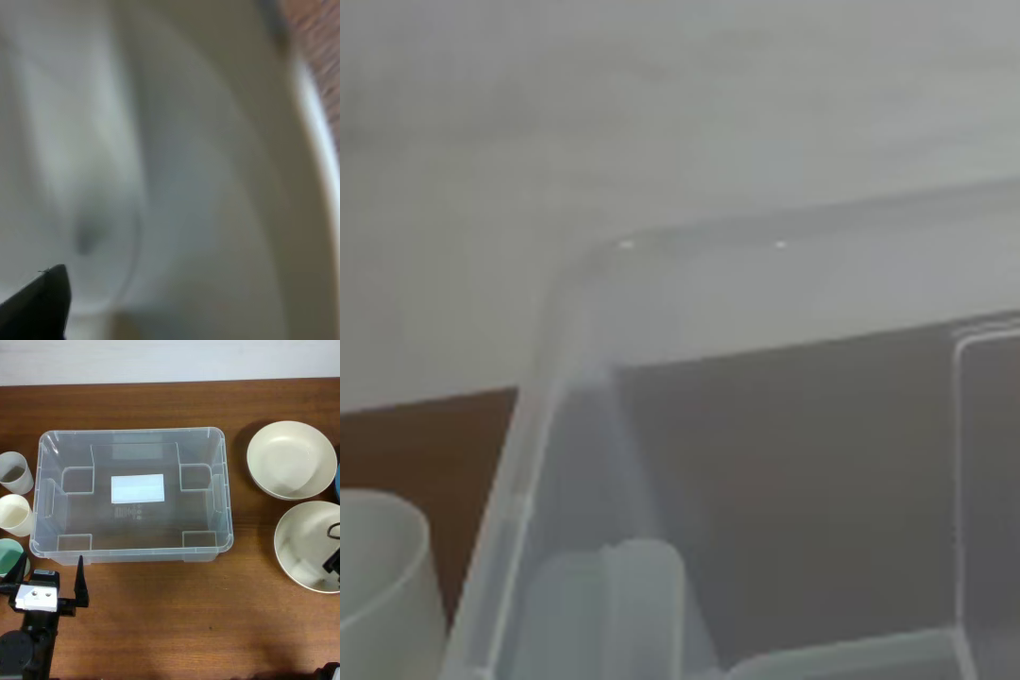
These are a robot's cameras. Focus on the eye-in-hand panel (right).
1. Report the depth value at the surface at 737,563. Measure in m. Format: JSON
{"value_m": 0.382}
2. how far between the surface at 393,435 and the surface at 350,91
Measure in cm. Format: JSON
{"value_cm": 14.5}
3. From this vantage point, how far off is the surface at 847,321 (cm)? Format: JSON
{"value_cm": 35.3}
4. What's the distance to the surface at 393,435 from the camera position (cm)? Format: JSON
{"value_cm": 62.6}
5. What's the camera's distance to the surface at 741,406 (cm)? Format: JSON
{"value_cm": 36.2}
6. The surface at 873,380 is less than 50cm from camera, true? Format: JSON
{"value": true}
